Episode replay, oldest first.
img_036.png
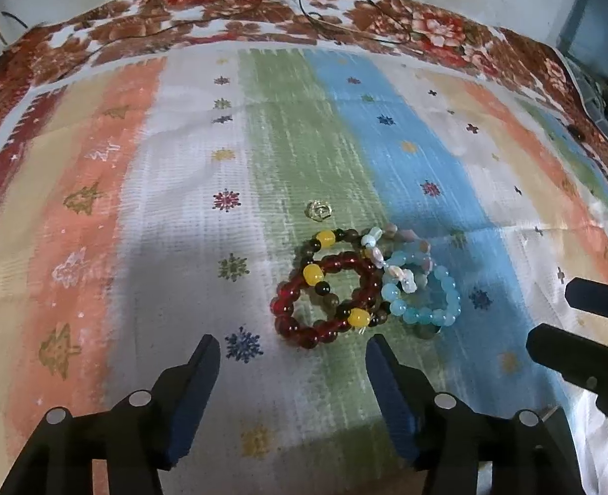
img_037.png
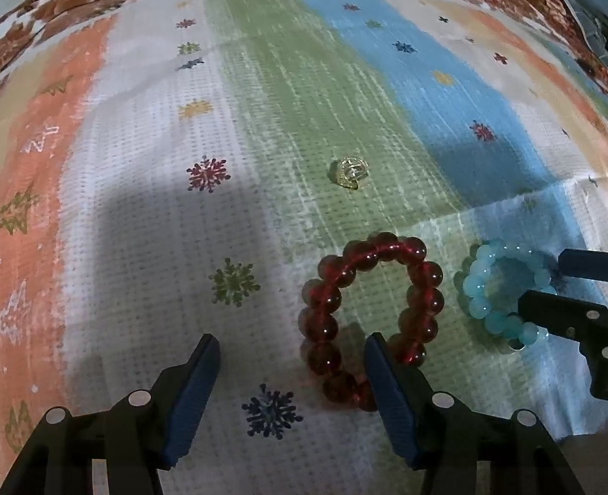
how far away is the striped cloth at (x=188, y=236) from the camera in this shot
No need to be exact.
134 mm
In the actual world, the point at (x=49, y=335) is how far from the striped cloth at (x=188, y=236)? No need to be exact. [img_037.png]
88 mm
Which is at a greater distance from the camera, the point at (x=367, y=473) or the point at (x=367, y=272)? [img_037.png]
the point at (x=367, y=272)
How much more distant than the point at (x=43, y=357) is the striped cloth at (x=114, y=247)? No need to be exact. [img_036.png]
56 mm
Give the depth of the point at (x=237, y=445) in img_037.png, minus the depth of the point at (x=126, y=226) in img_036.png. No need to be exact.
-112 mm
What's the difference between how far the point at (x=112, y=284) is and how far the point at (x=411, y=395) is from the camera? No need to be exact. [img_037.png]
43 mm
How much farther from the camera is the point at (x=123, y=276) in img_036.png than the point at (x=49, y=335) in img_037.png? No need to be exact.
82 mm
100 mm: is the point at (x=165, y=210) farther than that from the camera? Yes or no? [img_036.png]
yes
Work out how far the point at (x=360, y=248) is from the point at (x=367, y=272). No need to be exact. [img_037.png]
11 mm
